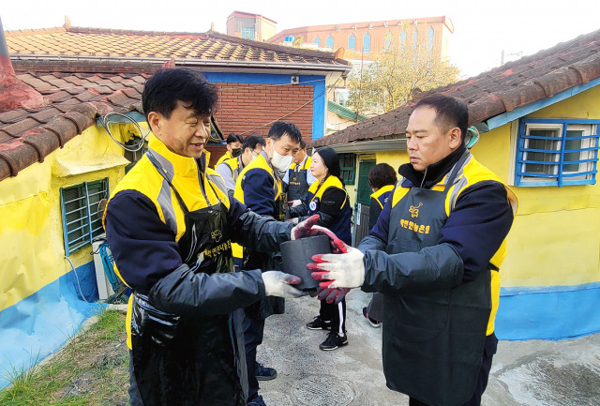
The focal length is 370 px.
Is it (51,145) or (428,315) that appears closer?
(428,315)

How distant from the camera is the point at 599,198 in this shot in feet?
14.2

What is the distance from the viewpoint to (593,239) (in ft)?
14.3

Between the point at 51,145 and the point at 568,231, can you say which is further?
the point at 568,231

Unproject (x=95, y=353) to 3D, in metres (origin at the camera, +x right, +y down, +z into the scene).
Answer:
(-1.88, 1.39, 3.40)

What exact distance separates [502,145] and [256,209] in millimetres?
2734

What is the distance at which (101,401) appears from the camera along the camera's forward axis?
9.05 feet

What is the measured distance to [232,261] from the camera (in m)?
2.07

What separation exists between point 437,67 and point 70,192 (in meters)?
20.3

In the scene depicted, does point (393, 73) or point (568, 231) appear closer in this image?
point (568, 231)

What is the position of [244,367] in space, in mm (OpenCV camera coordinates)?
(-305, 896, 2016)

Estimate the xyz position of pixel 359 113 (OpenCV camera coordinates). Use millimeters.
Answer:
(3386, -5066, 21000)

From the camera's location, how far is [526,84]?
3500 mm

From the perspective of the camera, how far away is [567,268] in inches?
169

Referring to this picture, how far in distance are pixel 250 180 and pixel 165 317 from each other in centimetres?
183

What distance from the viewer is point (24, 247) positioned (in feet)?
10.9

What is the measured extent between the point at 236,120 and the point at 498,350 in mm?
9231

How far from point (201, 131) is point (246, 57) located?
983 cm

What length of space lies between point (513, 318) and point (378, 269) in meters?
3.45

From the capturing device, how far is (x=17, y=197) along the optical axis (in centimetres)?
321

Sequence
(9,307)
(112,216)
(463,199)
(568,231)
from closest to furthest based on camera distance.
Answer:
(112,216)
(463,199)
(9,307)
(568,231)

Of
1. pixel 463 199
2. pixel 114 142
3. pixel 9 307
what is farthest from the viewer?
pixel 114 142

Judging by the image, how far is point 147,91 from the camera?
5.44 feet
